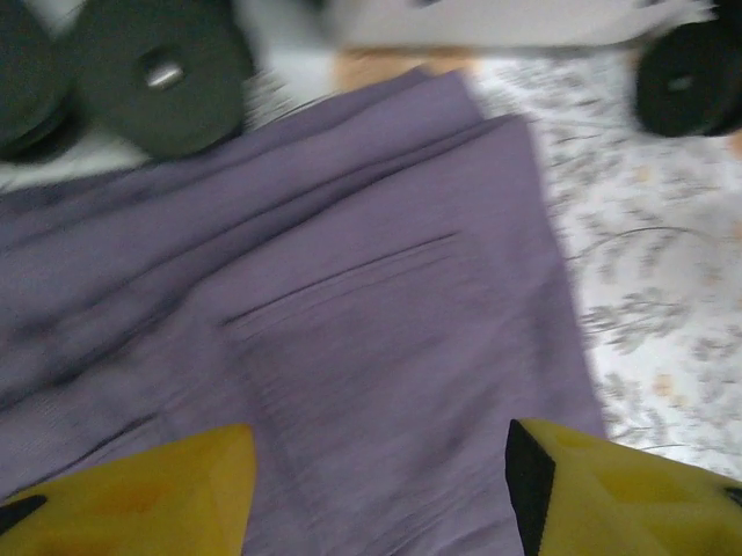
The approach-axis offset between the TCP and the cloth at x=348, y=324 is 9.7 centimetres.
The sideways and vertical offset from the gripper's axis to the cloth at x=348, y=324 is 1.4 centimetres to the left and 3.1 centimetres down.
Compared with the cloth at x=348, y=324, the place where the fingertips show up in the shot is lower.
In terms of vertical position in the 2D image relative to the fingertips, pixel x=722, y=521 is further down.
